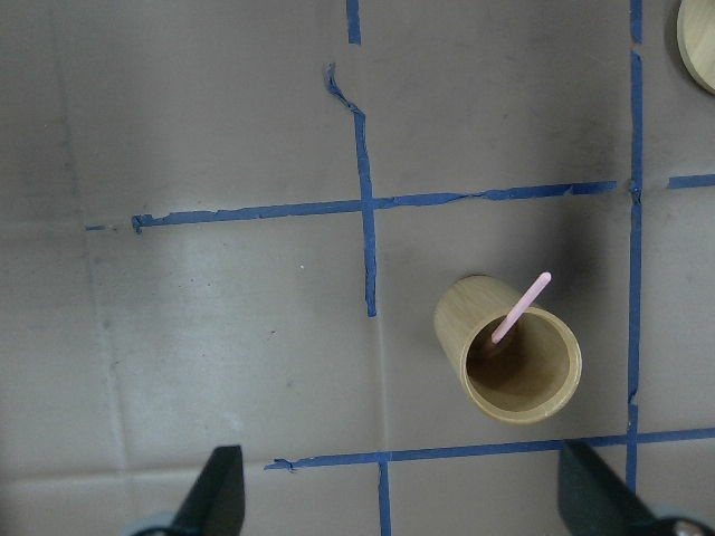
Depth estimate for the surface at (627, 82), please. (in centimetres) 43.9 cm
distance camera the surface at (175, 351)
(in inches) 18.6 in
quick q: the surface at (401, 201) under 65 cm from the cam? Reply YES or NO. YES
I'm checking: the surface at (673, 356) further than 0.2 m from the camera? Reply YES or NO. YES
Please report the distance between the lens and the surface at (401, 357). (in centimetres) 47.6 cm
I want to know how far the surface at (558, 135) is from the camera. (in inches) 17.5 in
